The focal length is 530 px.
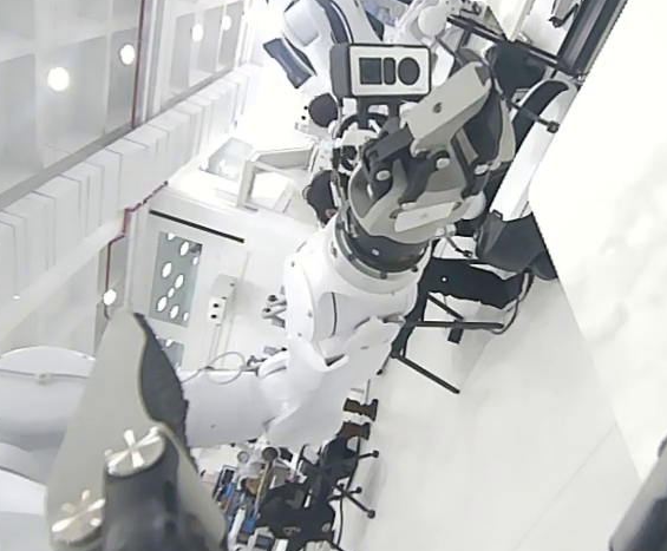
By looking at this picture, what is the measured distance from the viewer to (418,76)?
36.3cm

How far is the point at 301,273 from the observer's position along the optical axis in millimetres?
439

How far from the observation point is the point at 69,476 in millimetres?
94

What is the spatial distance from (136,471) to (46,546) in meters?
0.390

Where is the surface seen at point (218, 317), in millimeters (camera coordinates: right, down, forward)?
(-937, 377, 5075)

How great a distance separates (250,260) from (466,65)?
4.747m

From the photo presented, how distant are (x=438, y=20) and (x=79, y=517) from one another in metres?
1.508

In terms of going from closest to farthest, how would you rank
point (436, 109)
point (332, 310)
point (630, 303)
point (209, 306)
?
point (436, 109)
point (630, 303)
point (332, 310)
point (209, 306)

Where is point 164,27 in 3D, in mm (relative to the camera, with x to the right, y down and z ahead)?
(-1354, -2132, 4998)

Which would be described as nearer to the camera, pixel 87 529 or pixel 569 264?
pixel 87 529

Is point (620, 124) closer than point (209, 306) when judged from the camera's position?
Yes

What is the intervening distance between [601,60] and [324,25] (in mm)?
1018

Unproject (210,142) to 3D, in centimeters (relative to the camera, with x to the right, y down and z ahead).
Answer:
(-108.9, -128.5, 548.7)

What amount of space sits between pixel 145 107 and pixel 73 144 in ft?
2.228

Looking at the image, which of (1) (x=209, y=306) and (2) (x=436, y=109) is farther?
(1) (x=209, y=306)

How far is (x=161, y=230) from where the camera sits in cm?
507.2

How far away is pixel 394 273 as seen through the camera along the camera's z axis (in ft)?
1.268

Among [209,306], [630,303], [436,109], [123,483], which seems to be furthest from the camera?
[209,306]

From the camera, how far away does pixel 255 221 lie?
4.905 metres

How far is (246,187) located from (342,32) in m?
3.646

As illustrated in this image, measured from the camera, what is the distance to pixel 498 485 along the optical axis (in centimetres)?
201.6

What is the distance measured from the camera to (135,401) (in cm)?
9.8

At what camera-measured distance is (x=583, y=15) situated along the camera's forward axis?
215.1 centimetres
